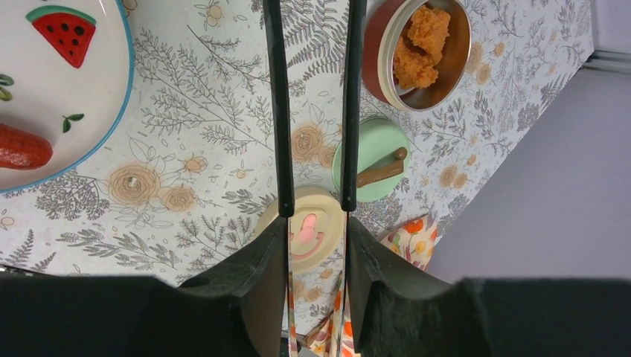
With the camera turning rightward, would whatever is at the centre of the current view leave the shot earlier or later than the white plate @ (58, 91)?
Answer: later
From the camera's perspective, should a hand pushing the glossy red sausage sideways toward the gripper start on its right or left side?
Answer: left
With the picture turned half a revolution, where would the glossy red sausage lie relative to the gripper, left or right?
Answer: right
